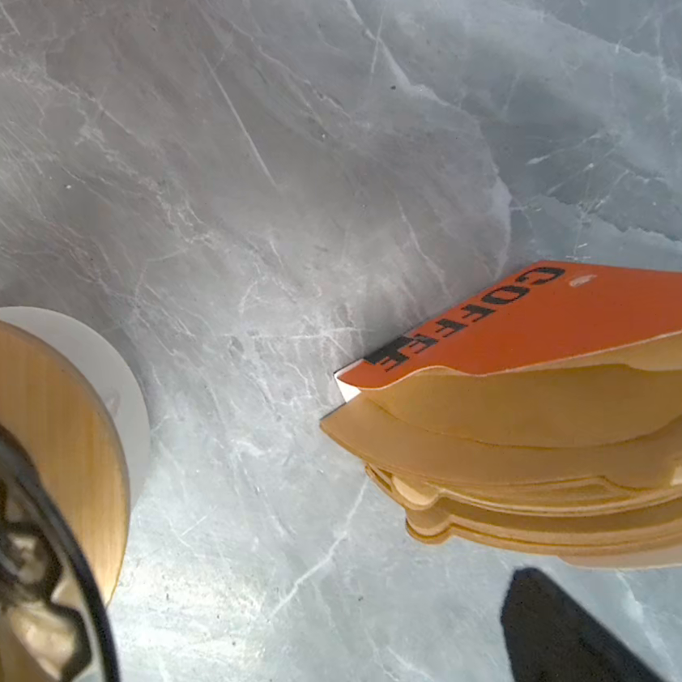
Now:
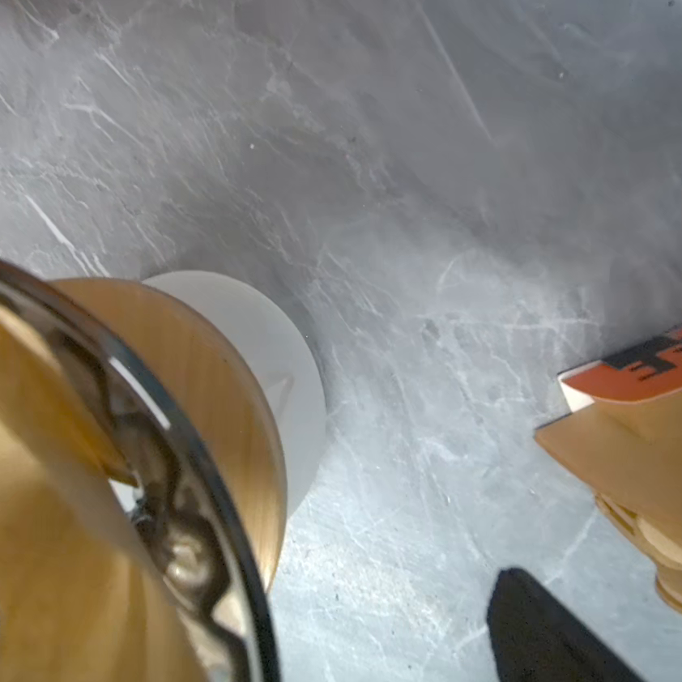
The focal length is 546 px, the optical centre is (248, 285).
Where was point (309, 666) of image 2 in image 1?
[145, 668]
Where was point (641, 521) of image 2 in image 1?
[394, 478]
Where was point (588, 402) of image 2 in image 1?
[356, 392]
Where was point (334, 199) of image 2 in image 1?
[148, 235]
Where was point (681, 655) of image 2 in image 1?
[429, 578]
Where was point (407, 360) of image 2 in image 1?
[218, 373]
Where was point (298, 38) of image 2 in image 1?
[108, 90]
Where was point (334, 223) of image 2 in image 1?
[149, 256]
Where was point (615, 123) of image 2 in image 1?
[363, 175]
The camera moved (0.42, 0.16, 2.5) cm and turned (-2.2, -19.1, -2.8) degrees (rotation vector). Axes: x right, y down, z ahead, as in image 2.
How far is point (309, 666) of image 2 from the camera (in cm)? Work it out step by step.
In image 1: (145, 668)
Lens distortion: small, but non-square pixels can throw off triangulation
Estimated depth ≈ 22.3 cm
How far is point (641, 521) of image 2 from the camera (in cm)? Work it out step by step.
In image 1: (394, 478)
Lens distortion: small, but non-square pixels can throw off triangulation
Estimated depth ≈ 17.1 cm
